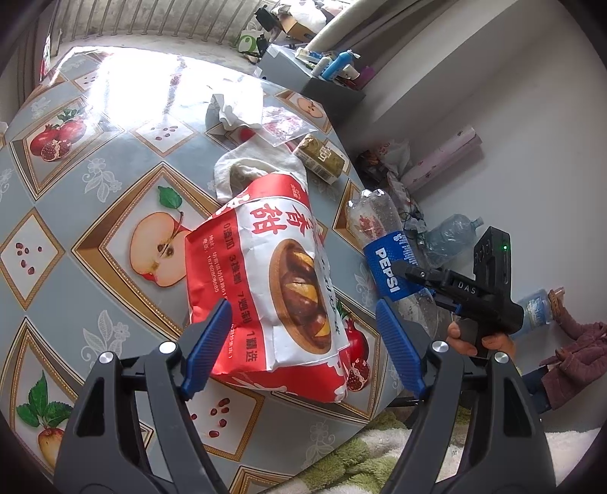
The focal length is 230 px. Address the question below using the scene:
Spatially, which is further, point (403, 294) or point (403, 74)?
point (403, 74)

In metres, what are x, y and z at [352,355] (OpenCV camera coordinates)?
(0.051, 0.123, 0.228)

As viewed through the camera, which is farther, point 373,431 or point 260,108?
point 260,108

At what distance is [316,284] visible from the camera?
0.136 m

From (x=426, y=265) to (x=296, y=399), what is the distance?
1540 millimetres

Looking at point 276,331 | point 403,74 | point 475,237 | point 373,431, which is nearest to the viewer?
point 276,331

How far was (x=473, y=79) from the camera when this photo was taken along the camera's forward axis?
100.1 centimetres

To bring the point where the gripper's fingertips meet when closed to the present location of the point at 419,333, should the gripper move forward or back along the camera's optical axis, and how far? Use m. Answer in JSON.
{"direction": "back", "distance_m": 0.046}

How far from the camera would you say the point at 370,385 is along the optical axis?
8.65 inches

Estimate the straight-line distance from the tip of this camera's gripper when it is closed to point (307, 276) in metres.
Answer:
0.015

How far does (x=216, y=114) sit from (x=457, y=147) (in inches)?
61.68

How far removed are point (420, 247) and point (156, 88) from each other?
1.623 metres

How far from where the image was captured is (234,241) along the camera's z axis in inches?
5.60

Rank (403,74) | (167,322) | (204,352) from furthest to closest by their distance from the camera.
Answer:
1. (403,74)
2. (167,322)
3. (204,352)

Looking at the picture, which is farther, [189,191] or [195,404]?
[189,191]

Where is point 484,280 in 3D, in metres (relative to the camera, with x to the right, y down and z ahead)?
(0.212, 0.046, 0.213)

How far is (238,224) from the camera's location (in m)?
0.145

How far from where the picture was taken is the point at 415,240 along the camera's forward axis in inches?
58.48

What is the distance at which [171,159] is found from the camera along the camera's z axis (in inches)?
8.35

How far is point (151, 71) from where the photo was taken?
0.810ft

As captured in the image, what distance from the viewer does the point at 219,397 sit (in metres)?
0.142

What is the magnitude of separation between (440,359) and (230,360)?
109 mm

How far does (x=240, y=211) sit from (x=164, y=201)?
102mm

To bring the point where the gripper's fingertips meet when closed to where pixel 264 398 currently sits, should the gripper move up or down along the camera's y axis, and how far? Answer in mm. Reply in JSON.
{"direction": "down", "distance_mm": 96}

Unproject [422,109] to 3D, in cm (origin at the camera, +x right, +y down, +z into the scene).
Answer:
(79.4, -89.6, 124.8)

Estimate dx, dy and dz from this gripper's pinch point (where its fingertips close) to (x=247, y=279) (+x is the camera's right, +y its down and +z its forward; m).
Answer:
(-0.033, -0.013, 0.001)
